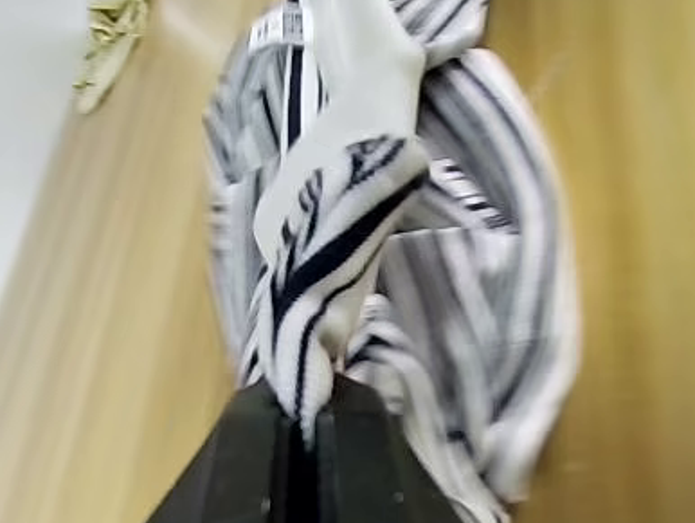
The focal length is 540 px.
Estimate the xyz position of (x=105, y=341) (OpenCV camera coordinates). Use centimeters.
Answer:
(-18.2, 6.0, 39.0)

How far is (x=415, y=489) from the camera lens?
0.06m

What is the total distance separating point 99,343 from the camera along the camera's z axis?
15.53 inches

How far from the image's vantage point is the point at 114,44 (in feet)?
2.35

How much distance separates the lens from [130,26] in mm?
684

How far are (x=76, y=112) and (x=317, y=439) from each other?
814mm

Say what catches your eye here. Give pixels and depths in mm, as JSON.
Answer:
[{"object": "small crumpled yellowish scrap", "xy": [117, 26], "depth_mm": 720}]

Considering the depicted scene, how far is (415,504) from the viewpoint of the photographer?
61mm

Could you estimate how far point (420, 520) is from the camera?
6.0cm

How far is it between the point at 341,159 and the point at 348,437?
0.143 feet

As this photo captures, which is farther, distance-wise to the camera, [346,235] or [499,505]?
[499,505]

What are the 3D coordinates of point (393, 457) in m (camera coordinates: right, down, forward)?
(0.006, 0.024, 0.067)

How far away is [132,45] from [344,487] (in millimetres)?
695

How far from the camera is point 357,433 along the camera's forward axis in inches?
2.74

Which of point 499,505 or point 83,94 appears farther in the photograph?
point 83,94

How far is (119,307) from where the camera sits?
1.301ft

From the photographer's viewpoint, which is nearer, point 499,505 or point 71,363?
point 499,505
